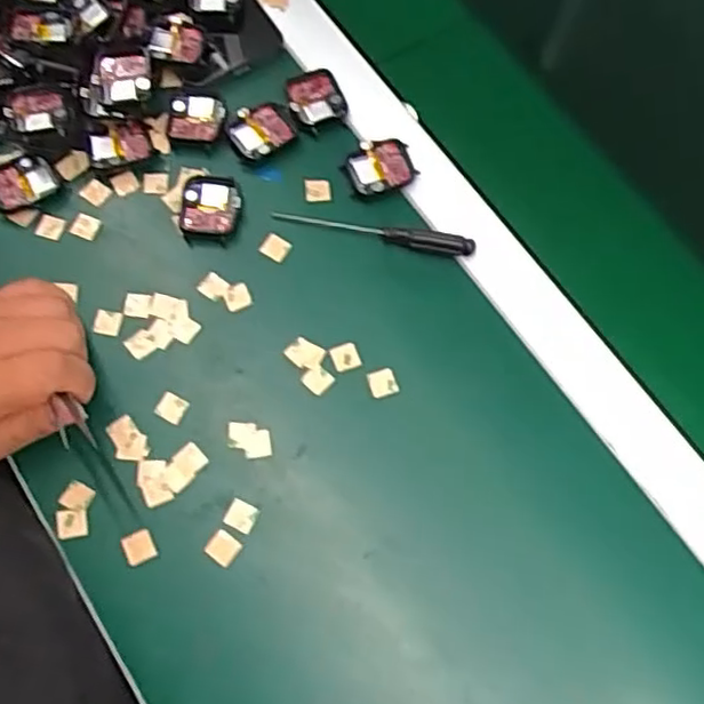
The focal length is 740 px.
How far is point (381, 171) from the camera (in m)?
0.50
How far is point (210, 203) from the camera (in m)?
0.48
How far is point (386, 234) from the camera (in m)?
0.48
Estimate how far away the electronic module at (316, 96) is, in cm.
52.1
